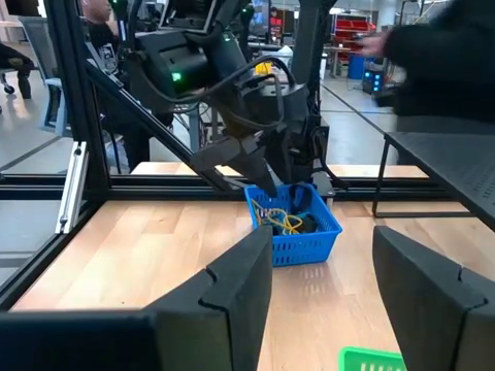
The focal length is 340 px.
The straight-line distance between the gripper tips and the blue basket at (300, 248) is 339mm.
